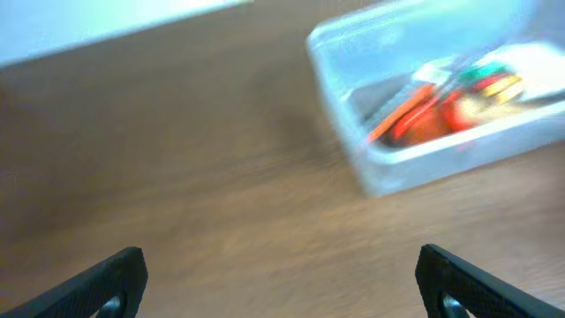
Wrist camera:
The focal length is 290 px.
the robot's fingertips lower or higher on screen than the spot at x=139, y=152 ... lower
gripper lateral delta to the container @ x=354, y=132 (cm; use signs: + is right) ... +6.4
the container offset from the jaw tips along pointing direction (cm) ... 17.4
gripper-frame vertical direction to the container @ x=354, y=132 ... down
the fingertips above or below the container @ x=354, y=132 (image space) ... below
